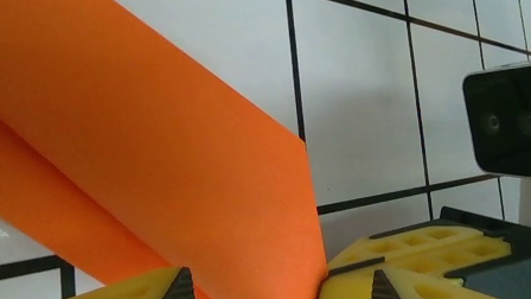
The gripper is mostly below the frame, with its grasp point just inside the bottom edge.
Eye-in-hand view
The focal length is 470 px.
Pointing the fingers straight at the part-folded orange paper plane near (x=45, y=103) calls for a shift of 6.0 centimeters left and 2.4 centimeters up.
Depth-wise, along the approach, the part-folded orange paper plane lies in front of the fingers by 3.8 centimeters.
